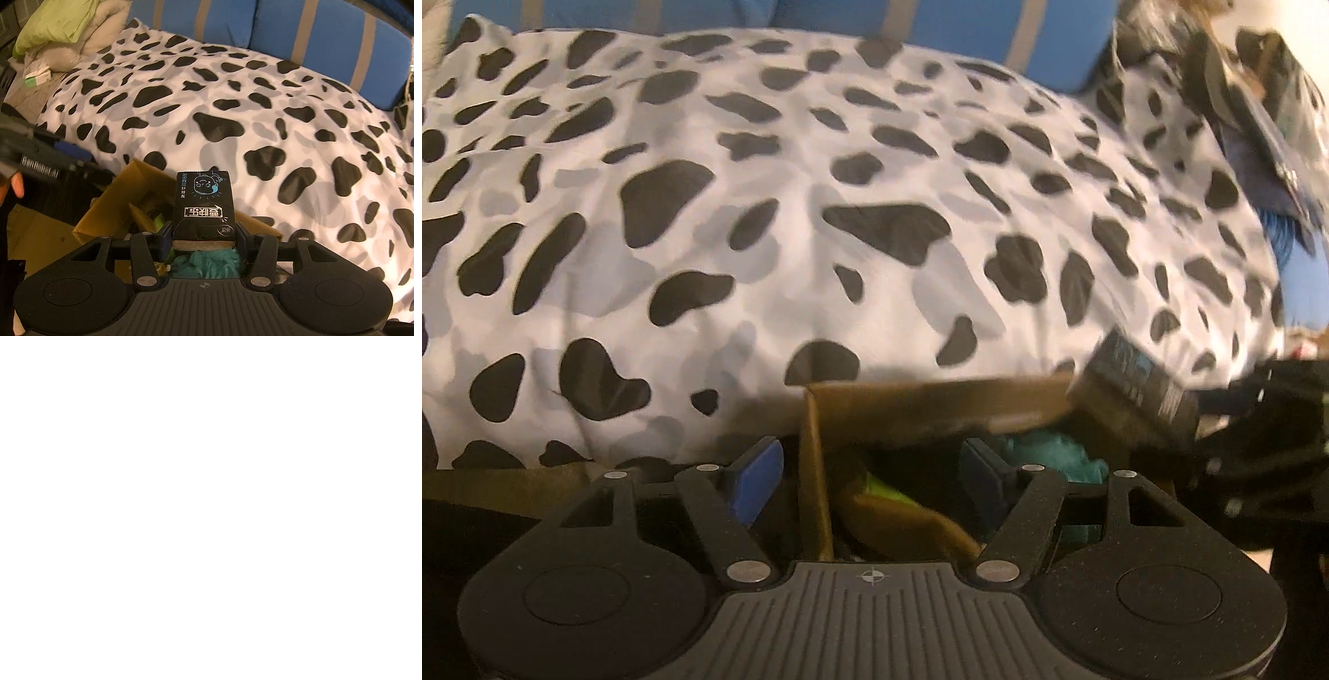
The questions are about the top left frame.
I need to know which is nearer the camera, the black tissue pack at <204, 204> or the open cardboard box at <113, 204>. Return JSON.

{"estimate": "black tissue pack"}

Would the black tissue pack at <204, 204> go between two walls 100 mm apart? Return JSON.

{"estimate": true}

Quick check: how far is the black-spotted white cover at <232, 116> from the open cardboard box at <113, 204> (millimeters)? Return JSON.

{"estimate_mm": 283}

